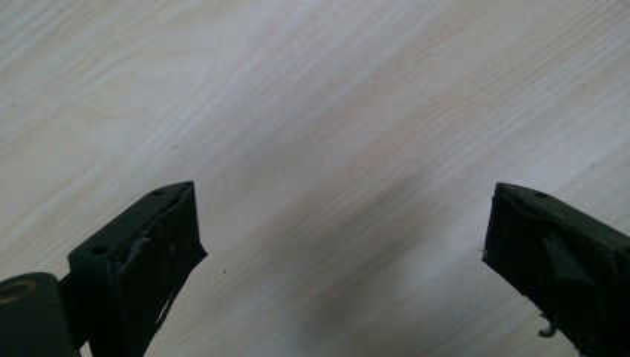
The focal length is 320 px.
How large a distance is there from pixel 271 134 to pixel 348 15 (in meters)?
0.06

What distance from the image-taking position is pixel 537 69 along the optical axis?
0.13 metres

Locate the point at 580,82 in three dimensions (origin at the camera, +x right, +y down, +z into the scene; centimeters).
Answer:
(10.5, -3.8, 12.6)

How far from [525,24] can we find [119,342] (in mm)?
168

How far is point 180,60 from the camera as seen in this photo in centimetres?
14.1

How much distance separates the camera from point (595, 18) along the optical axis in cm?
12.6

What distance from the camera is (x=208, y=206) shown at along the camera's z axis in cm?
13.9

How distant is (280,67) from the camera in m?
0.14

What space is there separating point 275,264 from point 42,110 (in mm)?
128

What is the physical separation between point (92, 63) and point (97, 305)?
0.13 meters

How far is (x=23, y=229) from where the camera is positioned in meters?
0.15

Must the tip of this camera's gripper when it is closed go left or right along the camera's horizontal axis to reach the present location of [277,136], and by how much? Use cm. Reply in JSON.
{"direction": "left", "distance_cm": 2.6}

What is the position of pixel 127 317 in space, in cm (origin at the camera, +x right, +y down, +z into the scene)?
(-3.6, 2.7, 6.2)

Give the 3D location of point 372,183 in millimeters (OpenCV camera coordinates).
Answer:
(23, 2, 133)

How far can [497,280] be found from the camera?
12.8 cm

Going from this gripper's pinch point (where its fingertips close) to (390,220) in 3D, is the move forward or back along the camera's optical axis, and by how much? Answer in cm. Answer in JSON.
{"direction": "forward", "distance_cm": 1.9}

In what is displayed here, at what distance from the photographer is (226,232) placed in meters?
0.14

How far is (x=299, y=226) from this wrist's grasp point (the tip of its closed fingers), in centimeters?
3.0

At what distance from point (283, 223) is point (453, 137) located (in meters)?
0.08

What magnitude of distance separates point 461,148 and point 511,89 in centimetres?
3.1

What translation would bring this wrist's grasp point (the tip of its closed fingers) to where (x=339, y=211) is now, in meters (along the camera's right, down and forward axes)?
(0.001, 0.006, 0.020)

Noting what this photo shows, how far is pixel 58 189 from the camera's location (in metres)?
0.14
